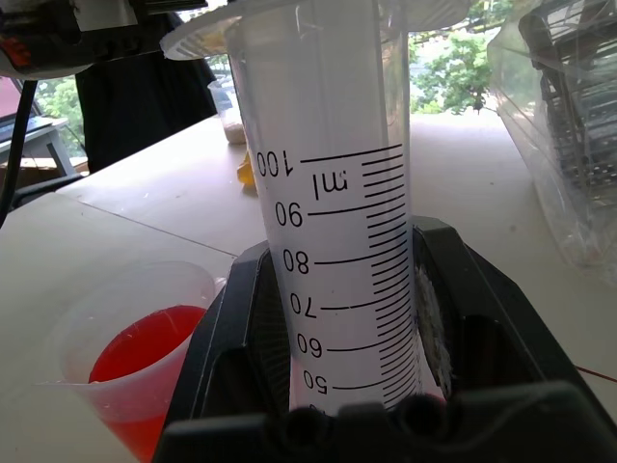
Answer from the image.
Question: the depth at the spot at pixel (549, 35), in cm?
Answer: approx. 26.0 cm

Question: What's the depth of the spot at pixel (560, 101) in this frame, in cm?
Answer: approx. 25.9 cm

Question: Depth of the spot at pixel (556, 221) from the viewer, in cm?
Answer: approx. 29.7 cm

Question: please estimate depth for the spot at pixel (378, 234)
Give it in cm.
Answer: approx. 7.5 cm

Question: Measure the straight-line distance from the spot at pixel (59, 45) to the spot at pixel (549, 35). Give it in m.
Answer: approx. 0.297 m

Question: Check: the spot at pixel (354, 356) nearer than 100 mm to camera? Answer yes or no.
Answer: yes

